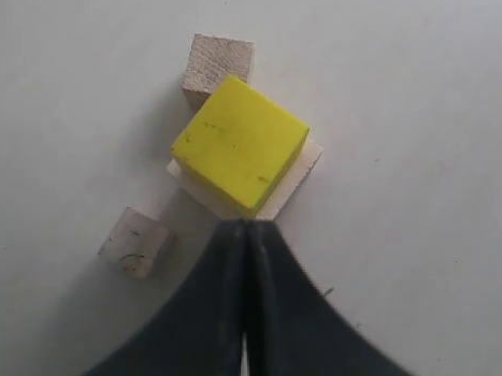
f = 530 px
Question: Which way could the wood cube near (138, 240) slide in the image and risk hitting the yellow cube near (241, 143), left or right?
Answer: right

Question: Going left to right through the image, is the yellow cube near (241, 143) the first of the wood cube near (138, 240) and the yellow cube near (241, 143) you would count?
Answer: no

